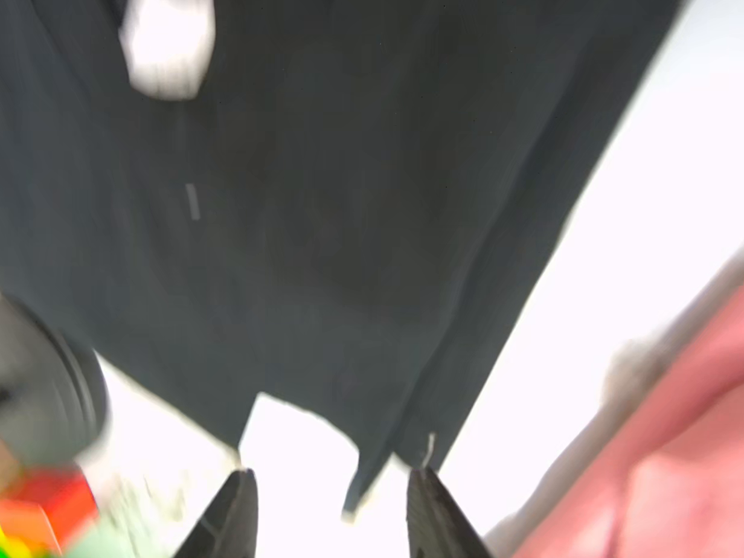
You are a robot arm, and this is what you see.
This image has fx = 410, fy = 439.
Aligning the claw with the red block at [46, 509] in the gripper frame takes 17.6 cm left and 14.9 cm down.
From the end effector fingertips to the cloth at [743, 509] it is 11.4 cm.
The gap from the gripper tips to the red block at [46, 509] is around 24.9 cm.
